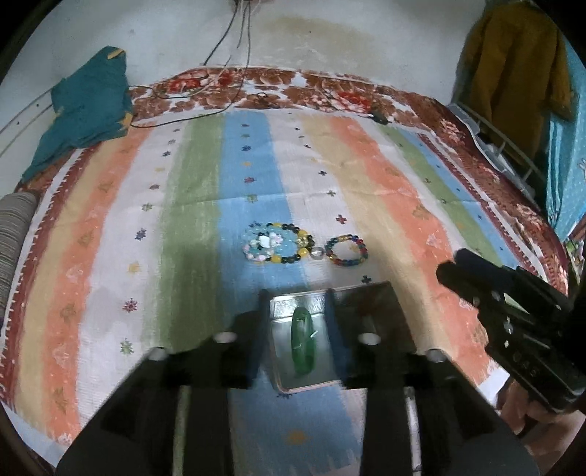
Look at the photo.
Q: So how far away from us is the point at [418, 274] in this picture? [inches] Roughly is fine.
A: 13 inches
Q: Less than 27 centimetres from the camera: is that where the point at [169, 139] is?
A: no
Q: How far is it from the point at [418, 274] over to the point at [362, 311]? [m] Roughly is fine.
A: 0.14 metres
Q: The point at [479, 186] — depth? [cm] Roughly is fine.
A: 61 centimetres
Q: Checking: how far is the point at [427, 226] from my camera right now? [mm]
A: 408 millimetres
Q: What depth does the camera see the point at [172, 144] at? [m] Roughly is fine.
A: 0.45 metres
